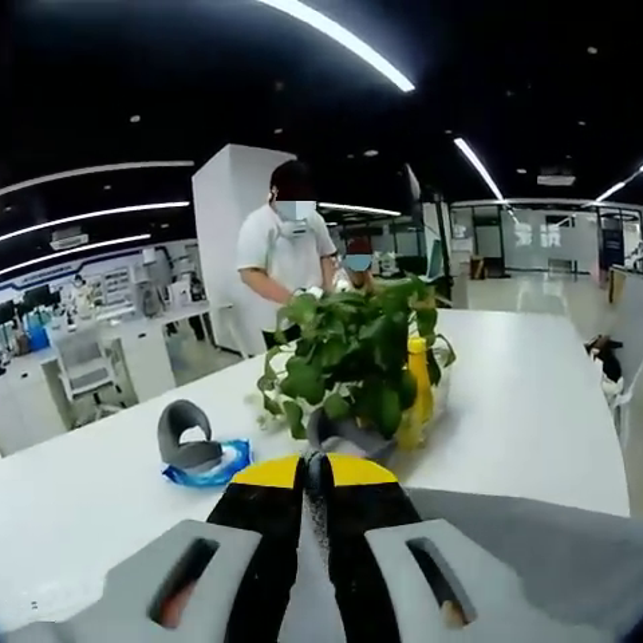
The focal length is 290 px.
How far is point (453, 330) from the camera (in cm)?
113.2
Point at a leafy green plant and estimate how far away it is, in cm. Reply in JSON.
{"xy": [347, 362], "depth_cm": 44.7}
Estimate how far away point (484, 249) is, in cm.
580.7
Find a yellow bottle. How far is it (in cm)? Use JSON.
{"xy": [409, 436], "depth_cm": 46.3}
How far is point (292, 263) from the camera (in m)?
1.359
